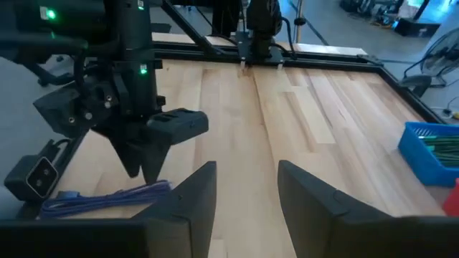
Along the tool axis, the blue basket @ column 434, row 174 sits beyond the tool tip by 9 inches.
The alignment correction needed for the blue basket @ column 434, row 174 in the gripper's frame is 13 inches to the right and 6 inches down.
